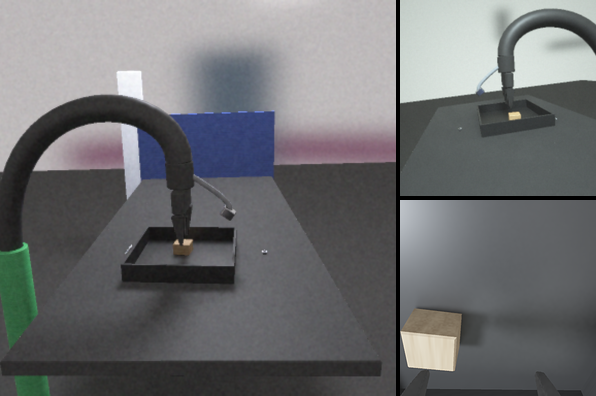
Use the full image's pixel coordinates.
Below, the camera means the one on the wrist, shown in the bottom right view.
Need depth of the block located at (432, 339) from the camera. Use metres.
0.12 metres from the camera.

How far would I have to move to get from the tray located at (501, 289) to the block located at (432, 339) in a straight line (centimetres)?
My estimate is 7 centimetres.

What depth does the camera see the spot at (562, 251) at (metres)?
0.12 metres from the camera.

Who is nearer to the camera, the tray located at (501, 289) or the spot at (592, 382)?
Going with the tray located at (501, 289).

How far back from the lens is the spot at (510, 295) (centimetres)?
Approximately 14 centimetres.

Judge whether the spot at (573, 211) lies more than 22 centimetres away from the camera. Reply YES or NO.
NO

